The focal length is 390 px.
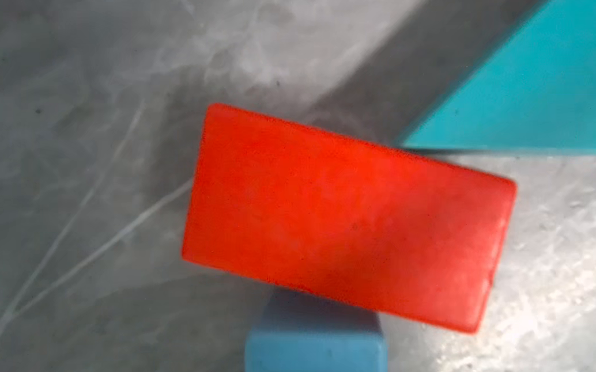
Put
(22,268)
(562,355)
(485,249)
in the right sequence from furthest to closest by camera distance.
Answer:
(22,268) > (562,355) > (485,249)

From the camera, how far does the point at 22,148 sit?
113 mm

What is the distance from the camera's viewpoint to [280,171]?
2.87 inches

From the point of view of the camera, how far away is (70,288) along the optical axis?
112 millimetres

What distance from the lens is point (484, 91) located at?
0.222 ft

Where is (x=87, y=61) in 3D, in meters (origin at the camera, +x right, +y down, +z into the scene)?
(-0.054, -0.030, 0.109)

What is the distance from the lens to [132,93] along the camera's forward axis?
108 millimetres

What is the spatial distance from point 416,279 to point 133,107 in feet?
0.272

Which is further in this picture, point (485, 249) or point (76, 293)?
point (76, 293)

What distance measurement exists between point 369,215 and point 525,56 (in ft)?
0.126

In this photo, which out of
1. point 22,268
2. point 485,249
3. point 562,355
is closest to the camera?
point 485,249

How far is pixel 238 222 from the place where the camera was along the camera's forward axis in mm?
75

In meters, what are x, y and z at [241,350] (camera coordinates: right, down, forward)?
(-0.015, 0.042, 0.106)

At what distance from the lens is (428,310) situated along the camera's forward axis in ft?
0.229

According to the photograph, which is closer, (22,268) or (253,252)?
(253,252)

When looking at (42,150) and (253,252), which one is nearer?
(253,252)

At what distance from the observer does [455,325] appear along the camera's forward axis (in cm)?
7.0

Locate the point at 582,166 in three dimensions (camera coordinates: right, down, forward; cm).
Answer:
(7.3, -0.5, 9.2)

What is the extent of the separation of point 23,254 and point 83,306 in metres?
0.021

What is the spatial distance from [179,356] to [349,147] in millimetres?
76

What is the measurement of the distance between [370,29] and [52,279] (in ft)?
0.348

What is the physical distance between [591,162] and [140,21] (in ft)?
0.395

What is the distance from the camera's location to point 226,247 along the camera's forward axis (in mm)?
75
